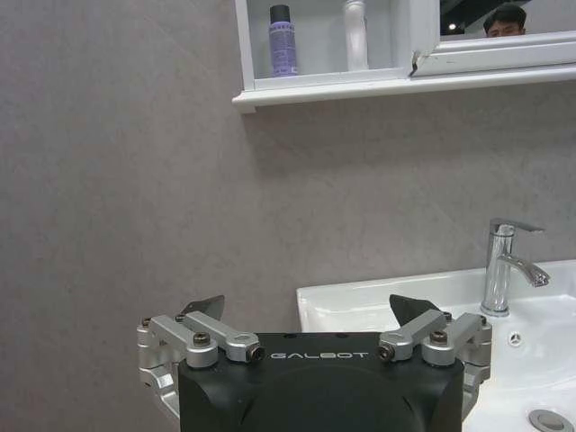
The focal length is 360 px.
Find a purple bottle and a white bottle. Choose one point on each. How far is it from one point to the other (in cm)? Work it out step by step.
Purple bottle: at (283, 42), depth ≈ 59.5 cm
White bottle: at (361, 63), depth ≈ 60.8 cm
Difference in the image plane ≈ 13.8 cm
Depth difference = 60.8 - 59.5 = 1.3 cm
Distance = sqrt(difference in the image plane^2 + depth difference^2) = sqrt(13.8^2 + 1.3^2) = 13.9 cm
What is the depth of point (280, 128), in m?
0.694
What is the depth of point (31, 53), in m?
0.650
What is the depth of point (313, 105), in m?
0.689
